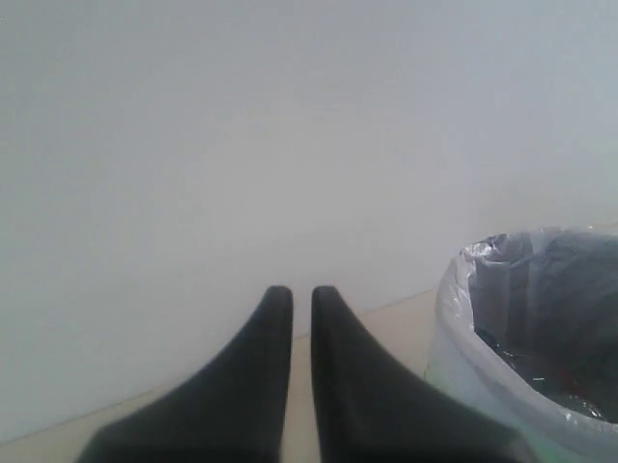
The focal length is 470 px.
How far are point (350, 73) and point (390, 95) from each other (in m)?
0.07

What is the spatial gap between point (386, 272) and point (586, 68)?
432mm

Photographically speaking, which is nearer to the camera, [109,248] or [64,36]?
[64,36]

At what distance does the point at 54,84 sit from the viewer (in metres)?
0.46

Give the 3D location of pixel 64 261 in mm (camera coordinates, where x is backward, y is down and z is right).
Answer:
(-538, 58, -273)

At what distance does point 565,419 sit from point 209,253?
0.43m

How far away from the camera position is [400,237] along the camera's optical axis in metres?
0.73

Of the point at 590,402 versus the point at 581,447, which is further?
the point at 590,402

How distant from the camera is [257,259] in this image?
2.139ft

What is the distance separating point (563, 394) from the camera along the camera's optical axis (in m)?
0.55

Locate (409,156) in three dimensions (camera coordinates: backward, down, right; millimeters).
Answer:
(-675, -76, 146)

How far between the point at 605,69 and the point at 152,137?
0.68 meters

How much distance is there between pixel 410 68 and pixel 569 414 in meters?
0.43

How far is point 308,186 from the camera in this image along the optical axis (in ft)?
2.07

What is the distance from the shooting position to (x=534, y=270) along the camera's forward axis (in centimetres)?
50.6

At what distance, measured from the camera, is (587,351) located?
525mm

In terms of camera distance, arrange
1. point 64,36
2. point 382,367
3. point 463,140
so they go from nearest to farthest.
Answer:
point 382,367 → point 64,36 → point 463,140

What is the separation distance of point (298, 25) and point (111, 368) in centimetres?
49.6

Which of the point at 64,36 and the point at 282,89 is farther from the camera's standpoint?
the point at 282,89

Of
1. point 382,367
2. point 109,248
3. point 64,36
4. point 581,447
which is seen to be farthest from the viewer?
point 109,248

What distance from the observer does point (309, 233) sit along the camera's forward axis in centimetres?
66.9

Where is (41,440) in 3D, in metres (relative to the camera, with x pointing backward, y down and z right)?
(-0.618, 0.297, -0.343)

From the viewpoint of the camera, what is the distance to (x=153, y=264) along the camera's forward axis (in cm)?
58.9
